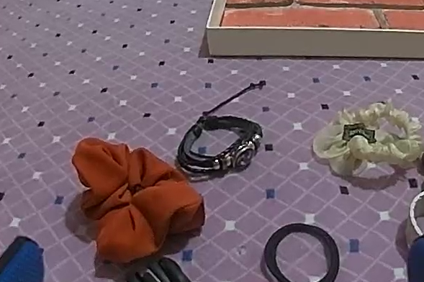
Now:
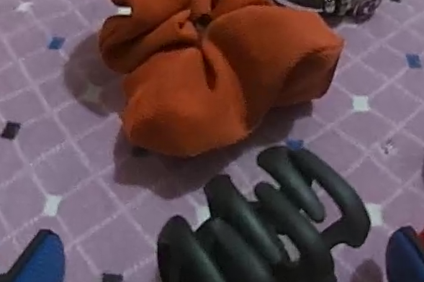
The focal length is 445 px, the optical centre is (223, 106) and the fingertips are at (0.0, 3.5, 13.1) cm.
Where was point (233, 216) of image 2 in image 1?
out of view
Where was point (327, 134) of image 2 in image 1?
[207, 245]
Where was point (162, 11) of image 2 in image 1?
[110, 189]
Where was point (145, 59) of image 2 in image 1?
[104, 214]
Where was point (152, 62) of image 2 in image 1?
[107, 216]
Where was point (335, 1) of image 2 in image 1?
[219, 162]
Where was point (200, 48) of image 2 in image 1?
[128, 208]
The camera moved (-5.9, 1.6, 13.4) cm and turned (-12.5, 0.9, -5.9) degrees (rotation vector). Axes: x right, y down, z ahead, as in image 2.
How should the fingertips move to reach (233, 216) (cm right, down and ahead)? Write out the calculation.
Match in image 1: out of view, so can't triangulate
Depth ≈ 9.2 cm
Right of the camera = (x − centre x) × depth ÷ focal length = (233 − 223) × 9.2 ÷ 445 = 0.2 cm
Down from the camera = (y − centre y) × depth ÷ focal length = (216 − 106) × 9.2 ÷ 445 = 2.3 cm
Offset = (right, down, depth) − fingertips = (0.2, 2.3, 9.2) − (0.0, 3.5, 13.1) = (0.2, -1.2, -3.9) cm
If I closed now, would that point be between the fingertips? no
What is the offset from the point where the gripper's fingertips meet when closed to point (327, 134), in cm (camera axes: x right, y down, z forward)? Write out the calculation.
Match in image 1: (207, 245)
Lens distortion: small
Without the rotation = (207, 245) rotated by (12.5, -0.9, 5.9) degrees = (192, 141)
Parallax in x = 192 − 327 = -135 px
Pixels from centre = 192 − 223 = -31 px
Depth = (focal length × move right − pixels from centre × move ahead) ÷ parallax = (445 × (-5.9) − (-31) × 13.4) ÷ (-135) = (-2625.5 − (-415.4)) ÷ (-135) = -2210.1 ÷ (-135) = 16.4 cm
Right of the camera = (x − centre x) × depth ÷ focal length = (327 − 223) × 16.4 ÷ 445 = 3.8 cm
Down from the camera = (y − centre y) × depth ÷ focal length = (134 − 106) × 16.4 ÷ 445 = 1.0 cm
Offset = (right, down, depth) − fingertips = (3.8, 1.0, 16.4) − (0.0, 3.5, 13.1) = (3.8, -2.5, 3.3) cm
If I closed now, would that point be between the fingertips? no
